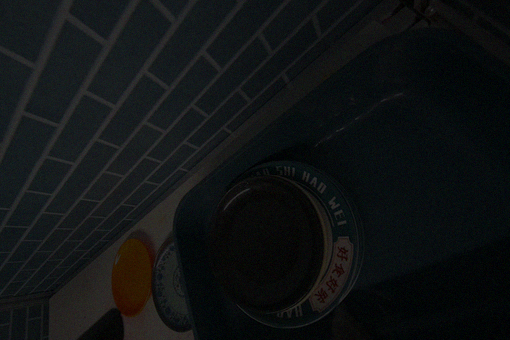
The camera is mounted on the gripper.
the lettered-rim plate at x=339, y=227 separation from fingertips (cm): 17.8
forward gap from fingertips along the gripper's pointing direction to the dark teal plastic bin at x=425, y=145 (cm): 15.6
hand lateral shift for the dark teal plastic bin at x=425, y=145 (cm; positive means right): 21.0
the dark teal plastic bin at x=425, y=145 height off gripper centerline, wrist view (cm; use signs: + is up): 3.2
